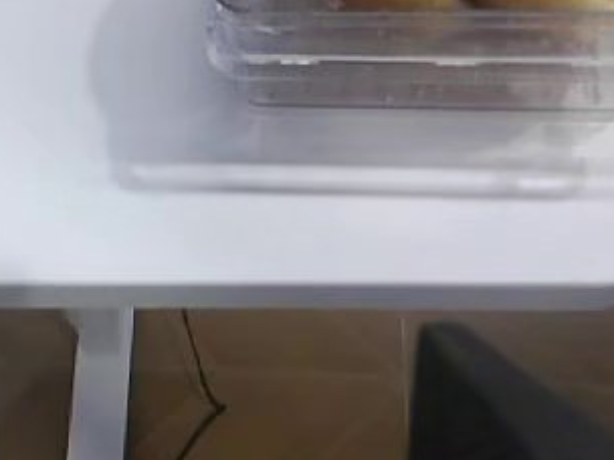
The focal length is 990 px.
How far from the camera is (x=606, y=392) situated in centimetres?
105.9

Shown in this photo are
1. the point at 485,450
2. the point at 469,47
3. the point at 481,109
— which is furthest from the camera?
the point at 481,109

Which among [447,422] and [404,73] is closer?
[447,422]

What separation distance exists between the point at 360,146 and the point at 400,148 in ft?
0.040

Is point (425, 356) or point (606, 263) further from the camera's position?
point (606, 263)

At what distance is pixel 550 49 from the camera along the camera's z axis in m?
0.271

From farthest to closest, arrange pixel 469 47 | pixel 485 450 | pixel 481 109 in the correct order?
pixel 481 109 → pixel 469 47 → pixel 485 450

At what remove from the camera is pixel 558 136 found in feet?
1.019

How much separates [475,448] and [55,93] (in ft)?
0.802

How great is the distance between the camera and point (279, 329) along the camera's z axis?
1.055 metres

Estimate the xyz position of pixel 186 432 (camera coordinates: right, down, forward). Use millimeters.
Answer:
(-122, 206, 999)

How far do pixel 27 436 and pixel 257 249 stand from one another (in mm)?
784

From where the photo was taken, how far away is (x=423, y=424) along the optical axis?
0.383 ft

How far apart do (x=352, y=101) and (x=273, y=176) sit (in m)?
0.033

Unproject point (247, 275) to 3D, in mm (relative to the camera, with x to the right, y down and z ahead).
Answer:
(-17, 13, 287)

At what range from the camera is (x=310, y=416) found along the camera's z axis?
3.311 ft

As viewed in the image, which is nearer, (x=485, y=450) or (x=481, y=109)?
(x=485, y=450)

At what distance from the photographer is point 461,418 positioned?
10.4 centimetres

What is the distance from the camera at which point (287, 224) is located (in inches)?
11.60

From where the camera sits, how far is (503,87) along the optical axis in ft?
0.961

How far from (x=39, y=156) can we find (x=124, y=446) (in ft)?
2.420

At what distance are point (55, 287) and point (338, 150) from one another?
96mm

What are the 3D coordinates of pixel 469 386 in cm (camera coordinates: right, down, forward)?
(1.6, 1.6, 10.3)
